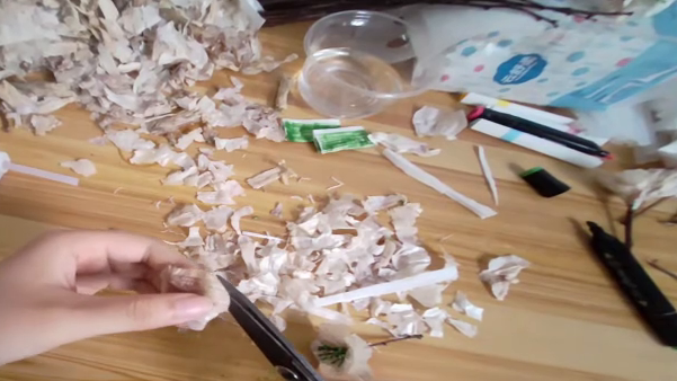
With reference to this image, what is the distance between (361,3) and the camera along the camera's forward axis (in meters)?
0.403

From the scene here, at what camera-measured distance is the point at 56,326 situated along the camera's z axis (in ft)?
0.282

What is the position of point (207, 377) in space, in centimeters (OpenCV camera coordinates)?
(-7.6, 16.3, 20.2)

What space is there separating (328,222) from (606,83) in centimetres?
30.5

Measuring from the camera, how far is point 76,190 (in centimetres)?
22.7

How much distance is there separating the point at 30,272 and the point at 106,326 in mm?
41

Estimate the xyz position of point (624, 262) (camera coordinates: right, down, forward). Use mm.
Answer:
(225, 90, 420)

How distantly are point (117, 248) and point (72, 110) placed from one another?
22.2 centimetres

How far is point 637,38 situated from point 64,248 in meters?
0.464

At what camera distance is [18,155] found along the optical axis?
219 mm

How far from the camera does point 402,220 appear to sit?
1.146ft

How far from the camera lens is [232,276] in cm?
24.4

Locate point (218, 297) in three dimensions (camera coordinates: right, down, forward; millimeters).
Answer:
(-42, 54, 127)

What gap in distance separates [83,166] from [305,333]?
0.241 m

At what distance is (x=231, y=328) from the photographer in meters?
0.229

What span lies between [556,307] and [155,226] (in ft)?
1.127

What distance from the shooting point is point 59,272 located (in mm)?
104

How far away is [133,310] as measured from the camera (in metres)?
0.100
